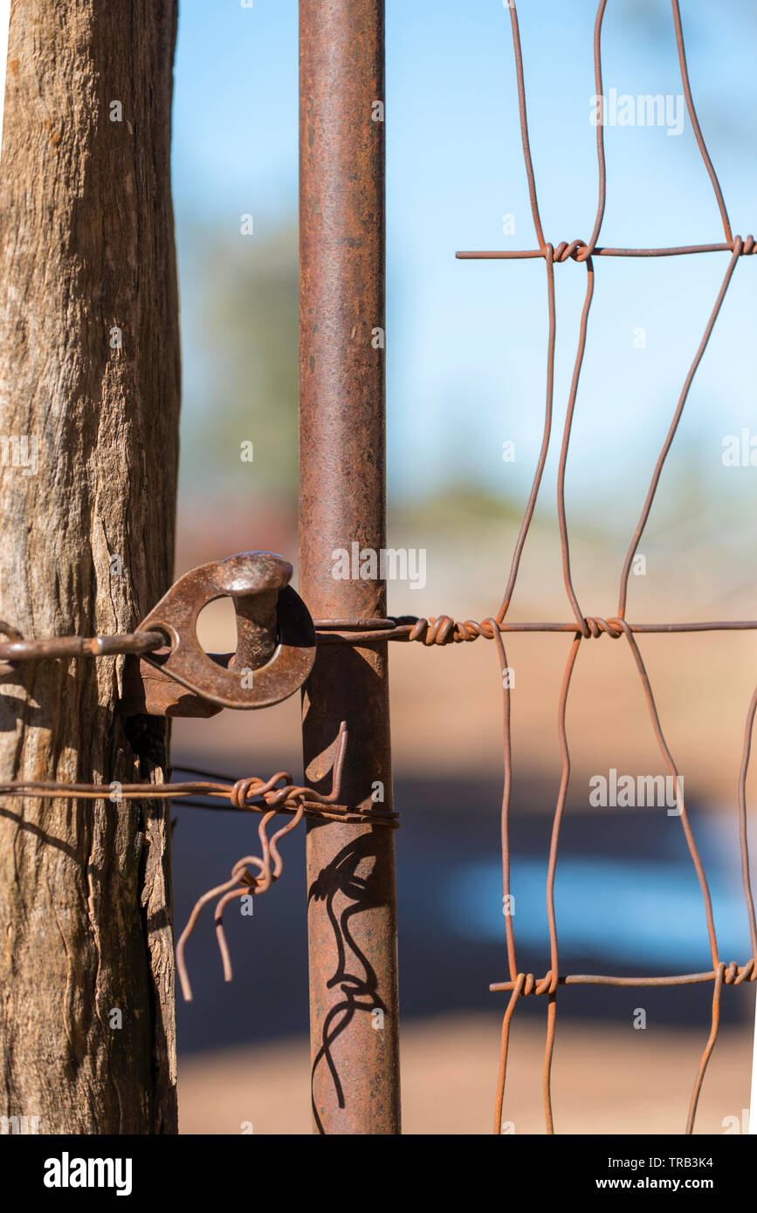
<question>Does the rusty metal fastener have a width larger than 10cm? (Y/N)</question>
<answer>N.</answer>
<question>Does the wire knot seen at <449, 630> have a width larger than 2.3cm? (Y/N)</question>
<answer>N.</answer>
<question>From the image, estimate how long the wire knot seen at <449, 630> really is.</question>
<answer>3.4cm end to end.</answer>
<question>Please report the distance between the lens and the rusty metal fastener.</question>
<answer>Maybe 61.9cm.</answer>
